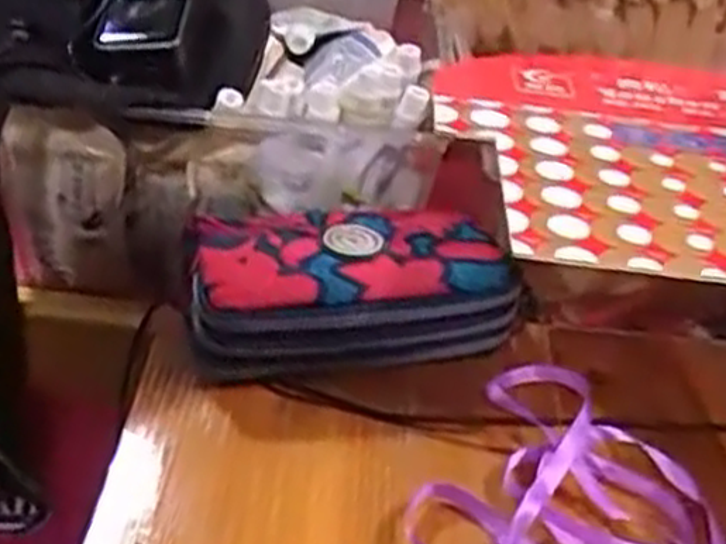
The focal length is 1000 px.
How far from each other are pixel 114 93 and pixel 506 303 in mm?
252

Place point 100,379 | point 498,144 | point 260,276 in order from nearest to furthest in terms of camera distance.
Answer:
point 260,276
point 498,144
point 100,379

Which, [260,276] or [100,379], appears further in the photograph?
[100,379]

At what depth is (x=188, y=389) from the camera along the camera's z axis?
526 mm

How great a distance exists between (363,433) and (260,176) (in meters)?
0.190

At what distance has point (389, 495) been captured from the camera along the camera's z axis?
458 mm

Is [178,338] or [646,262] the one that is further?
[178,338]

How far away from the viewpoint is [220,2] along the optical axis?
70.9 cm

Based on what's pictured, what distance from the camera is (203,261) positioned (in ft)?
1.726

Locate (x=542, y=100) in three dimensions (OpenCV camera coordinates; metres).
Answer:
(0.113, -0.108, 0.634)

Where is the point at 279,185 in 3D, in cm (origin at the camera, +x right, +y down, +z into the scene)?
(-5.1, -5.3, 61.6)

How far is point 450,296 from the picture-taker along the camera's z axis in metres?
0.532

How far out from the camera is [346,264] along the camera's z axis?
1.751ft

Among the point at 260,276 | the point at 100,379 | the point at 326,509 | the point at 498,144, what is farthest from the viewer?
the point at 100,379

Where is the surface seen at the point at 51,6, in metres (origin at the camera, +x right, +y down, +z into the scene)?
(-0.185, -0.158, 0.594)

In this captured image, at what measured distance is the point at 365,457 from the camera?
1.581 ft

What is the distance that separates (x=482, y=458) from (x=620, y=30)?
50.2 centimetres

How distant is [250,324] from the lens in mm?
513

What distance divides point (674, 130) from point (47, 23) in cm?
38.0

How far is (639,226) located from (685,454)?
117mm

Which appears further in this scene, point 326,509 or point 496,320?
point 496,320

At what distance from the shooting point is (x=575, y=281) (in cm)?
59.5

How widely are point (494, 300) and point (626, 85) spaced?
0.689 ft
